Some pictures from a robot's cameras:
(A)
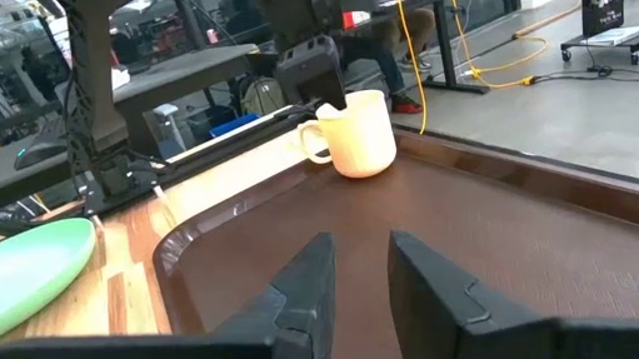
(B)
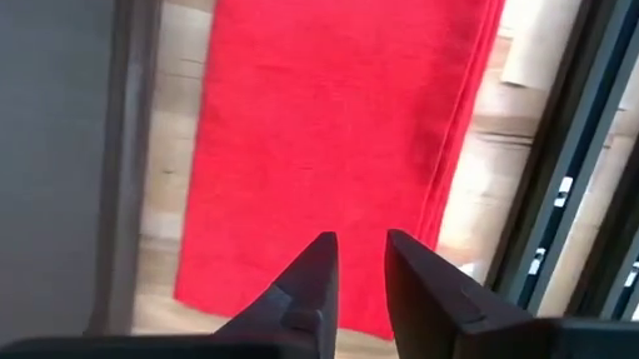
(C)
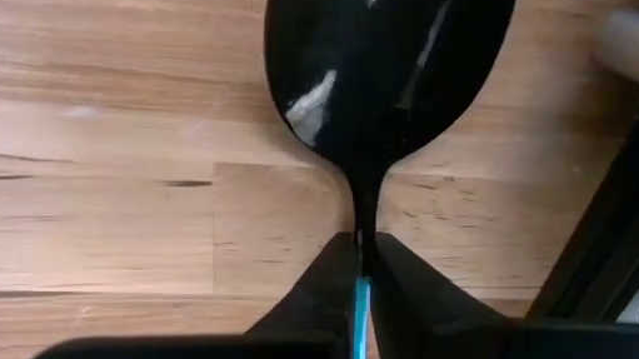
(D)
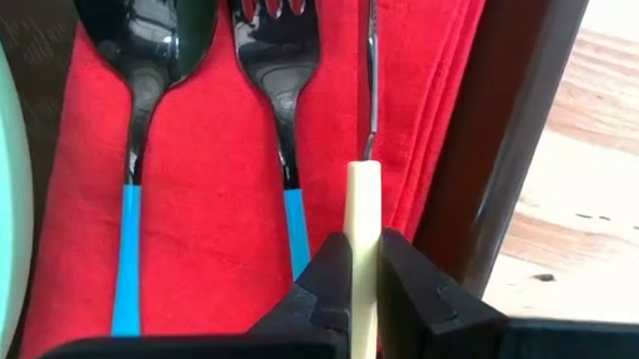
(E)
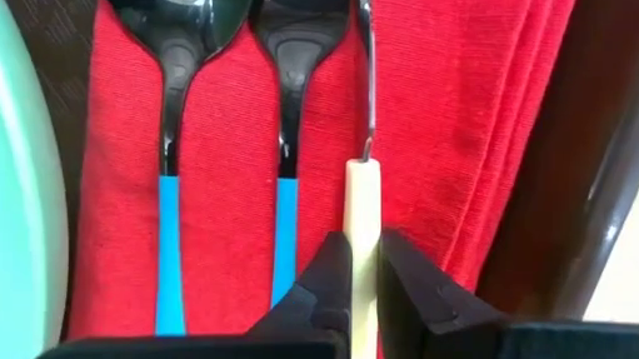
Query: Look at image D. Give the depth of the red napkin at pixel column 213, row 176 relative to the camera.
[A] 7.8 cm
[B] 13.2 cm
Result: B
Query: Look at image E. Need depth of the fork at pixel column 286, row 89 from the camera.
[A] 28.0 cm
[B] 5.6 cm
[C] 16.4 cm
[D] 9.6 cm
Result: D
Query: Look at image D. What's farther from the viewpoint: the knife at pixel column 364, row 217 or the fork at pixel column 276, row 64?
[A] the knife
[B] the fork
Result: B
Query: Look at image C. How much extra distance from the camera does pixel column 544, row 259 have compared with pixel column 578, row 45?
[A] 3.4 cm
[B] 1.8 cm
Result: A
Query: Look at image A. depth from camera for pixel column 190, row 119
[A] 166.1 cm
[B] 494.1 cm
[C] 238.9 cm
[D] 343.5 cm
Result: D
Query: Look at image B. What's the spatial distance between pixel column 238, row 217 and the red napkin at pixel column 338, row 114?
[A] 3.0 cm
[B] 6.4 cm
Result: B
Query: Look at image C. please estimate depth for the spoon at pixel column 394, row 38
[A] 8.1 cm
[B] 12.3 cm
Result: A
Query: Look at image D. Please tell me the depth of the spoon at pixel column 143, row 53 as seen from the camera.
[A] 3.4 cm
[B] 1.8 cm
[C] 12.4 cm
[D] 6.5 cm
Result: C
